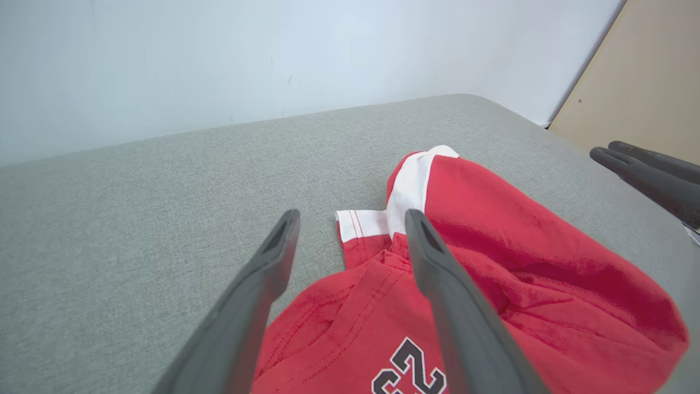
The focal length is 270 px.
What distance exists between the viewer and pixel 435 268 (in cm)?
7.5

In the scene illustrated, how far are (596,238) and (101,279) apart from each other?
1.456 feet

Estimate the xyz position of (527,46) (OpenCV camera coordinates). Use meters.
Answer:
(0.543, -0.461, 0.788)

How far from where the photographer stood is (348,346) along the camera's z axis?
0.16m

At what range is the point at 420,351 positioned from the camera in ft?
0.49

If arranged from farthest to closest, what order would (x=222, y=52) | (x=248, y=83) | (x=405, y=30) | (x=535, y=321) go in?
(x=405, y=30) > (x=248, y=83) > (x=222, y=52) > (x=535, y=321)

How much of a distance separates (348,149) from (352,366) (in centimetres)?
22.9

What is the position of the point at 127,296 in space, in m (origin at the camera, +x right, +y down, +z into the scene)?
(-0.141, 0.063, 0.164)

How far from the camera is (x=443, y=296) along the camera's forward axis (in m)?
0.07

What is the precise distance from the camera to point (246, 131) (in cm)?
34.2

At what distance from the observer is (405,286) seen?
15.3cm

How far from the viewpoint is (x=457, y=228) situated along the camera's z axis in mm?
171

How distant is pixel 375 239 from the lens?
0.692ft

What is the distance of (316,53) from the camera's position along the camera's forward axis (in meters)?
0.50

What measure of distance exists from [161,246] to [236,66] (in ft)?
1.19

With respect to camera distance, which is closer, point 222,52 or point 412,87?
point 222,52

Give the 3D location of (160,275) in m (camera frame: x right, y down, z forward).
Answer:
(-0.128, 0.053, 0.177)

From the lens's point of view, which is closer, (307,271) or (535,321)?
(535,321)

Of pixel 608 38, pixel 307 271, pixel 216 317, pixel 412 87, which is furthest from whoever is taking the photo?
pixel 608 38

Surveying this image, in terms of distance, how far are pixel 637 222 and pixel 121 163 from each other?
1.951 ft

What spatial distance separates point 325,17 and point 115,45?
1.062ft

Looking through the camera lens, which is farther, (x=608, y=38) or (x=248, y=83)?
(x=608, y=38)

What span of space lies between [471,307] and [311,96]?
1.790 ft
